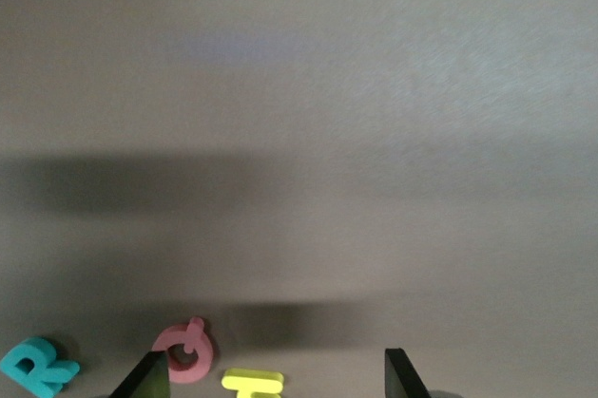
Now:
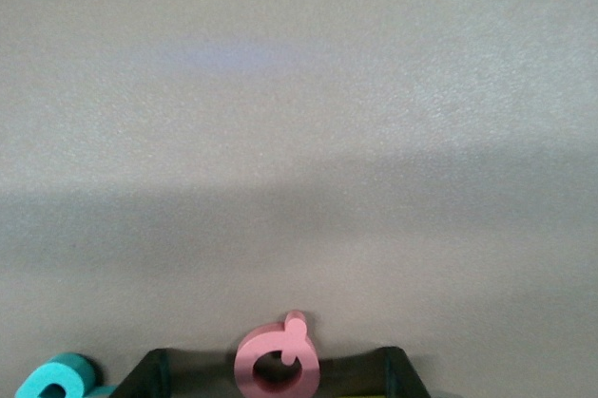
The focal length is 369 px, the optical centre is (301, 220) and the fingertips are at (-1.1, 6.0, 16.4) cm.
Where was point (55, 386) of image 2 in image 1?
[27, 359]
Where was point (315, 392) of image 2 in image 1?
[208, 370]
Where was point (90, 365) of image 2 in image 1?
[53, 346]
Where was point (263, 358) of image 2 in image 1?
[172, 348]
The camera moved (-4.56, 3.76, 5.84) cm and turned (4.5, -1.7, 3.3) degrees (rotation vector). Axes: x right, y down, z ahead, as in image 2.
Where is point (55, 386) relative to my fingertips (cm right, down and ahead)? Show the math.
Same point in image 1: (27, 359)
Lens distortion: small, but there's too little parallax to triangulate reliably
Estimated depth ≈ 14.4 cm
Right of the camera = (x − centre x) × depth ÷ focal length = (55 − 301) × 14.4 ÷ 369 = -9.6 cm
Down from the camera = (y − centre y) × depth ÷ focal length = (386 − 220) × 14.4 ÷ 369 = 6.5 cm
Offset = (right, down, depth) − fingertips = (-9.6, 6.5, 14.4) − (-1.1, 6.0, 16.4) = (-8.5, 0.5, -2.0) cm
Would closing now pinch that exact spot? no
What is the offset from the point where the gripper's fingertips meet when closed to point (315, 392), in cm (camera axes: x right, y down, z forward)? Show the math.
Same point in image 1: (208, 370)
Lens distortion: small
With the camera's turn undone = (208, 370) rotated by (-4.5, 1.7, -3.3) degrees = (226, 409)
Disparity in x = 226 − 315 = -89 px
Pixels from centre = 226 − 301 = -75 px
Depth = (focal length × move right − pixels from centre × move ahead) ÷ disparity = (369 × (-4.56) − (-75) × 5.84) ÷ (-89) = (-1682.64 − (-438)) ÷ (-89) = -1244.64 ÷ (-89) = 14.0 cm
Right of the camera = (x − centre x) × depth ÷ focal length = (315 − 301) × 14.0 ÷ 369 = 0.5 cm
Down from the camera = (y − centre y) × depth ÷ focal length = (392 − 220) × 14.0 ÷ 369 = 6.5 cm
Offset = (right, down, depth) − fingertips = (0.5, 6.5, 14.0) − (-1.1, 6.0, 16.4) = (1.6, 0.5, -2.4) cm
Would closing now pinch that exact spot? maybe
